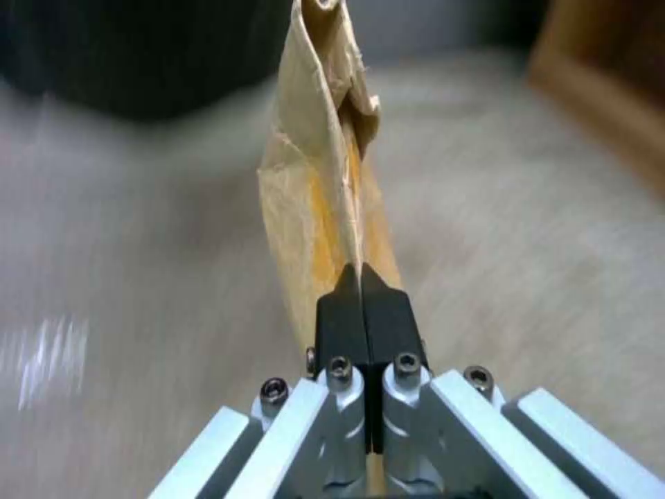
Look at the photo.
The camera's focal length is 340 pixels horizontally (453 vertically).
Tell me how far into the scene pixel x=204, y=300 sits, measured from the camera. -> About 35.6 cm.
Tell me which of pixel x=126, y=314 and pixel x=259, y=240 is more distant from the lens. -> Pixel x=259, y=240.
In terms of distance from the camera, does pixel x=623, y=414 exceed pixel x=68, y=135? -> No.
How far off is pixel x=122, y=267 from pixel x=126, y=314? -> About 5.2 cm.
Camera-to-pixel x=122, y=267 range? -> About 36.5 cm.
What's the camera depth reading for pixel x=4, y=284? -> About 33.0 cm.
